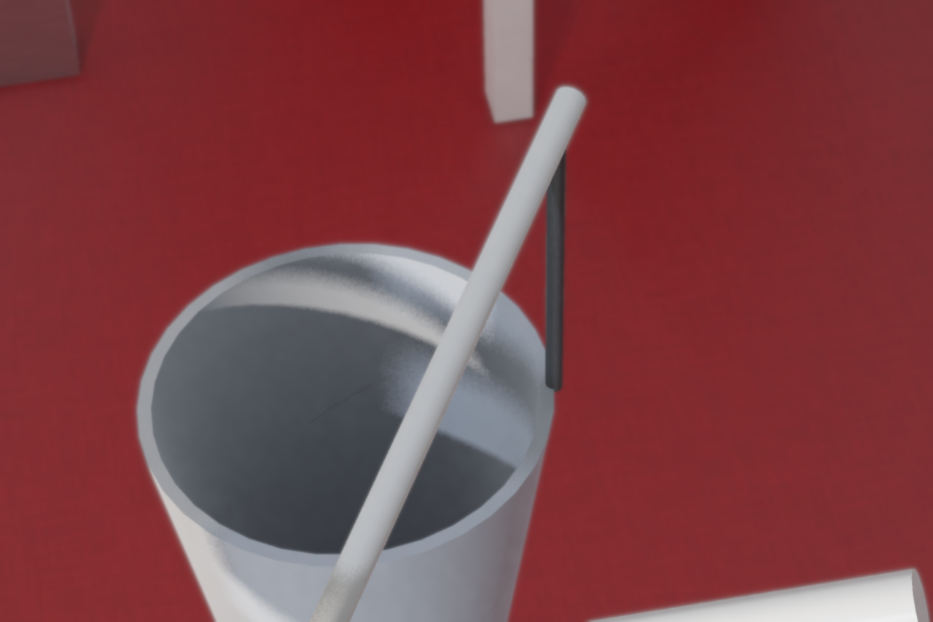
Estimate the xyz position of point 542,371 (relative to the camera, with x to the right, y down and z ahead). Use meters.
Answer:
(0.016, 0.013, 0.501)

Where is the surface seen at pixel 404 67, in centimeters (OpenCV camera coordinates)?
(-6.1, -24.0, 228.9)

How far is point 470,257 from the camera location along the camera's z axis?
6.948 feet

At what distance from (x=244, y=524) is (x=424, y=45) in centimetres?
177.9

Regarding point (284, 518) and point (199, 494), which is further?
point (284, 518)

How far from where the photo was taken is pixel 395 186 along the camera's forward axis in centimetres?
218.0

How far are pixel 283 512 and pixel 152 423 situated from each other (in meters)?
0.08

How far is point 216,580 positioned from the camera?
498 millimetres

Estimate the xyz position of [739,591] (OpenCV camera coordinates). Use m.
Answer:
(0.219, 0.225, 1.869)

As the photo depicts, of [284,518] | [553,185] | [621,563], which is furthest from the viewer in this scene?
[621,563]

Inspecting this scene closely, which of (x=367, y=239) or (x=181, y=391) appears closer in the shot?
(x=181, y=391)

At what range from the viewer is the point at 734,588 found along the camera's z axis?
187.1cm

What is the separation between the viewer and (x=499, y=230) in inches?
16.79

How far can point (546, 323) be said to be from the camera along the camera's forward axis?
0.48 metres

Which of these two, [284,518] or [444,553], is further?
[284,518]

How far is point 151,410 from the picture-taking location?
49.8 cm

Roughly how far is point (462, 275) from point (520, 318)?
18 millimetres

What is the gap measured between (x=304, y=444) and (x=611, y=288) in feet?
5.05

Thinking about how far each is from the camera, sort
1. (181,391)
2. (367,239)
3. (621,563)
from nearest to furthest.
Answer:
(181,391) → (621,563) → (367,239)

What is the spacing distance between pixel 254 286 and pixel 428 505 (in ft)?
0.27

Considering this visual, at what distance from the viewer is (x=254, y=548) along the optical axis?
1.549ft

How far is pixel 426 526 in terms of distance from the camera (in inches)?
22.77

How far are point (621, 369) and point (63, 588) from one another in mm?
512
